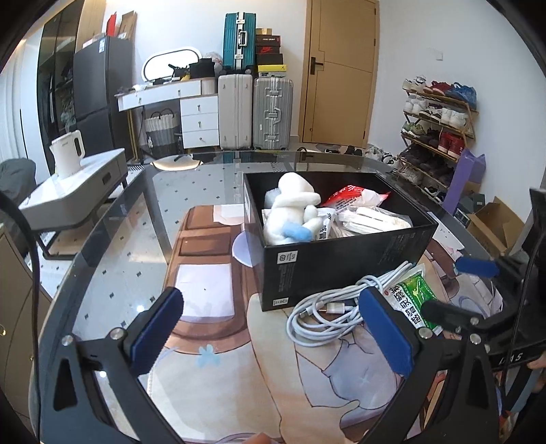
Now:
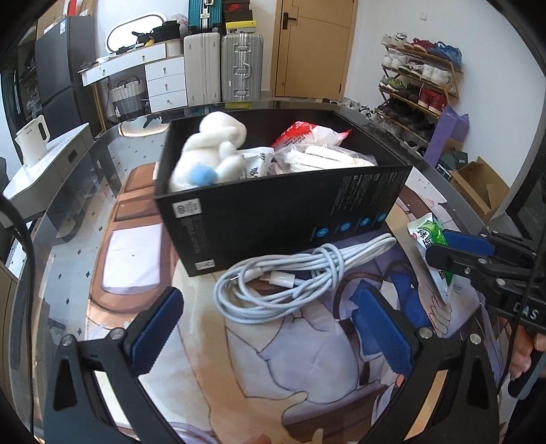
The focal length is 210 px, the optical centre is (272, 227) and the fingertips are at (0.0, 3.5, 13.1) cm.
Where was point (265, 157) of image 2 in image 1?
[331, 217]
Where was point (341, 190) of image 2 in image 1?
[388, 246]
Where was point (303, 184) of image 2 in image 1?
[364, 242]
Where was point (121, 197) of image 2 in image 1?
[183, 233]
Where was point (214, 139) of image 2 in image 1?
[301, 201]
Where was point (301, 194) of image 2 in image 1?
[363, 249]
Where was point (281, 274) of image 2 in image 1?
[333, 304]
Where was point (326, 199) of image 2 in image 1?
[377, 253]
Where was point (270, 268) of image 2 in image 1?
[328, 300]
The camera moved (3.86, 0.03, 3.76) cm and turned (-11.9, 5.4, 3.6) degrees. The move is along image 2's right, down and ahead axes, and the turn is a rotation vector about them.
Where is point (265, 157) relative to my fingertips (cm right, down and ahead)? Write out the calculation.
Same point in image 1: (331, 217)
Lens distortion: small
Without the rotation = (331, 217) rotated by (11.9, -5.4, -3.6) degrees = (310, 170)
Disparity in x = 310 - 265 = 45 px
Pixels from centre = 310 - 272 = 38 px
Depth = (focal length · move right - pixels from centre · move ahead) / disparity = (210 · 3.86 - 38 · 3.76) / 45 = (810.6 - 142.88) / 45 = 667.72 / 45 = 14.8 cm
Right of the camera ≈ -0.5 cm
Down from the camera ≈ -5.1 cm
Offset = (right, down, depth) - fingertips = (-0.5, -5.1, 14.8) - (0.0, 3.5, 13.1) = (-0.5, -8.6, 1.7) cm
Between the fingers? no
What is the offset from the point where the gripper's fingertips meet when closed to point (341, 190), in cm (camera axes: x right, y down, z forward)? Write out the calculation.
Same point in image 1: (388, 246)
Lens distortion: too large to triangulate
Depth ≈ 12.5 cm
Right of the camera ≈ 4.4 cm
Down from the camera ≈ -2.3 cm
Offset = (right, down, depth) - fingertips = (4.4, -2.3, 12.5) - (0.0, 3.5, 13.1) = (4.4, -5.8, -0.6) cm
Between the fingers? no
